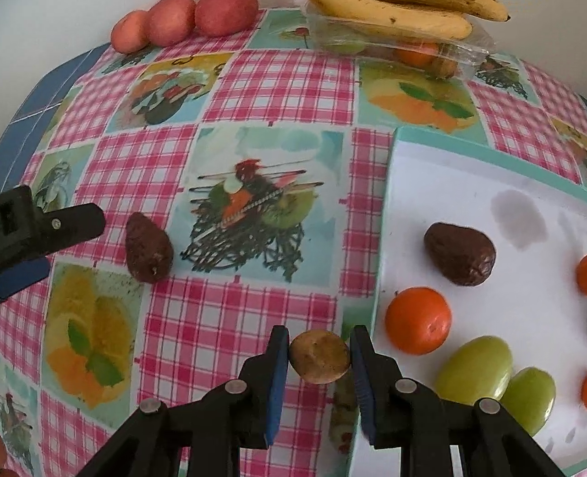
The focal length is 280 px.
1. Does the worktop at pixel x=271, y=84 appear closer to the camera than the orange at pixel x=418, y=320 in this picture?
nope
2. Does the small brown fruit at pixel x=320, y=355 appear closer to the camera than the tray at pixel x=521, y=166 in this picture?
yep
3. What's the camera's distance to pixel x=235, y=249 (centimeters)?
17.6
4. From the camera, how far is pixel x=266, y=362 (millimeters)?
92
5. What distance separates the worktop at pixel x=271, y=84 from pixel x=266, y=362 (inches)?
8.8
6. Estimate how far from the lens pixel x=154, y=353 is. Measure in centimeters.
15.5
